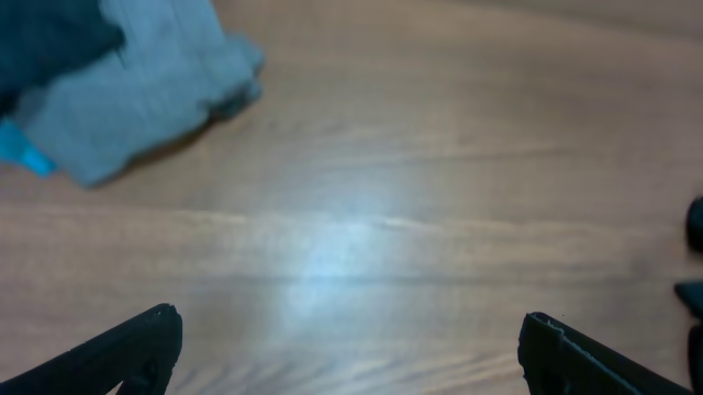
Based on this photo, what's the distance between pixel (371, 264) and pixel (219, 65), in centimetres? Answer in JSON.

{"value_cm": 27.6}

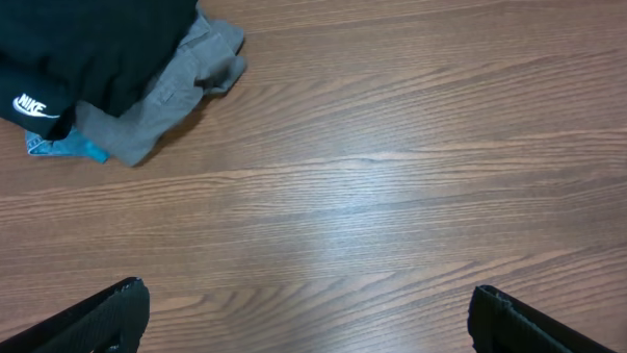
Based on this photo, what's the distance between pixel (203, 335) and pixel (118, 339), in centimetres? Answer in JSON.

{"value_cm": 39.3}

